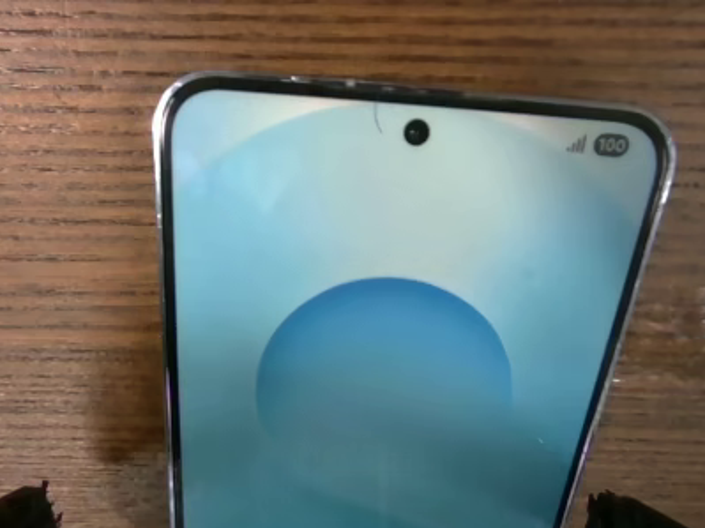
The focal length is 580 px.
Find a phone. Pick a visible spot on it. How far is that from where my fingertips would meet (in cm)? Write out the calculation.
Where the fingertips would meet: pixel (327, 522), depth ≈ 9.5 cm
Phone: pixel (409, 226), depth ≈ 8.2 cm
Forward = object depth - fingertip depth = 8.2 - 9.5 = -1.3 cm
Right of the fingertips ≈ 1.2 cm
Down from the fingertips ≈ -4.7 cm
Straight-line distance = √(forward² + right² + down²) = √((-1.3)² + 1.2² + (-4.7)²) = 5.0 cm
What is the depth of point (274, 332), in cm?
8.8
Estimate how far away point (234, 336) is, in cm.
8.9
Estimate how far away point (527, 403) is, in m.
0.09
